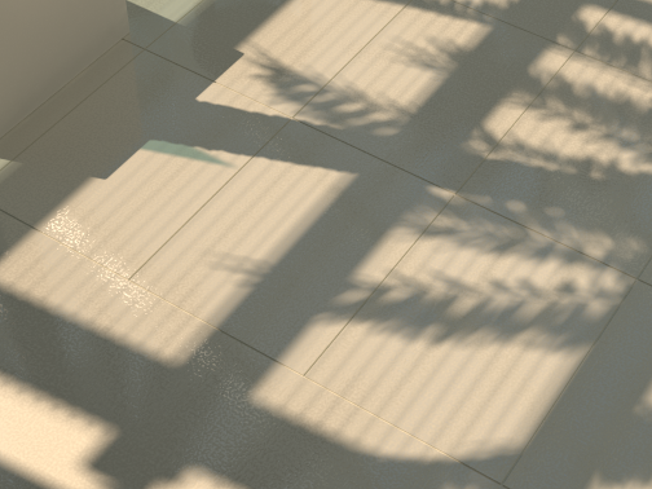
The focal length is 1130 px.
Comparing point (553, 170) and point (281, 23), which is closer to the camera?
point (553, 170)

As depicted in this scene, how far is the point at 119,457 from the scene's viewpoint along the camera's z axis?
385cm

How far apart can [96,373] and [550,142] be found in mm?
2213

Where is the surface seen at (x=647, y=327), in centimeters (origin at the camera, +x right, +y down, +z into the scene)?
(122, 32, 430)

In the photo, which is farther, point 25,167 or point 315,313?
point 25,167

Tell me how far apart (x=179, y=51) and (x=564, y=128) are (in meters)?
1.78

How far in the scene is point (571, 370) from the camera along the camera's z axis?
4157mm

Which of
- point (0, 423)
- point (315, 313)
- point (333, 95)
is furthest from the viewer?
point (333, 95)

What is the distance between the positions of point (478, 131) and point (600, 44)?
87 centimetres

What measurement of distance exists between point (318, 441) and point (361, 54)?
213 cm

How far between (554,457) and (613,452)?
8.5 inches

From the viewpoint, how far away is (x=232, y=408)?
158 inches

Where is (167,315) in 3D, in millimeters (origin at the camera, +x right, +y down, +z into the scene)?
(-603, 270, 4285)

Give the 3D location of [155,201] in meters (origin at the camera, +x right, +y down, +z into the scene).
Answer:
(-0.70, -0.17, 4.69)

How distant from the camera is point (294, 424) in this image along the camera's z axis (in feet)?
13.0

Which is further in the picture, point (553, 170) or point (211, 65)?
point (211, 65)

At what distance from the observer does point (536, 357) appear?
13.8 ft

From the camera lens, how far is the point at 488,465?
3866 mm

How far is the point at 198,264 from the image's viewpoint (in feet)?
14.6

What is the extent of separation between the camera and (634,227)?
466 cm

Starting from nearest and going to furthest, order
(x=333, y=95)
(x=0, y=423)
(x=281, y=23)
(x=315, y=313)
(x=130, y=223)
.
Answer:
(x=0, y=423) < (x=315, y=313) < (x=130, y=223) < (x=333, y=95) < (x=281, y=23)

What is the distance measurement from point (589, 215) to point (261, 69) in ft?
5.36

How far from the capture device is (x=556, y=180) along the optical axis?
4834 mm
